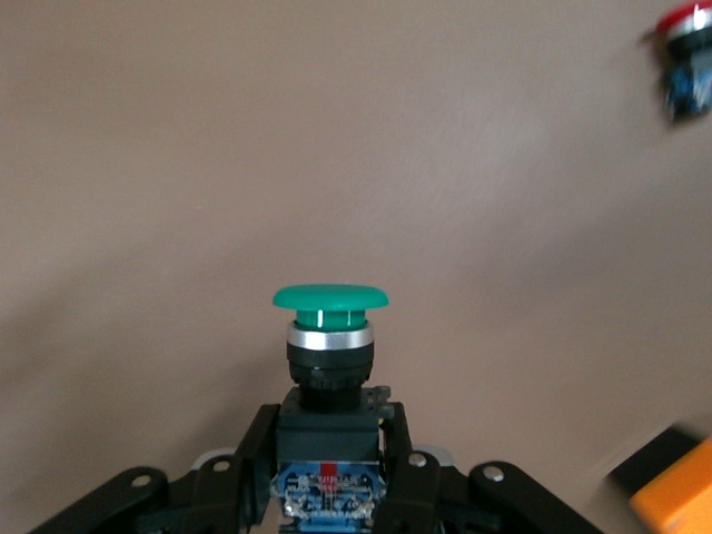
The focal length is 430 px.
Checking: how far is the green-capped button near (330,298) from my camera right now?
13 centimetres
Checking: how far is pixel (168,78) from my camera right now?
33 centimetres
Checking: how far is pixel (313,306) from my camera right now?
13 centimetres
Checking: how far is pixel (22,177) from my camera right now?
33 centimetres
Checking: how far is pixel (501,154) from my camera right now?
34 centimetres
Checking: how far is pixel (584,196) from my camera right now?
34 centimetres
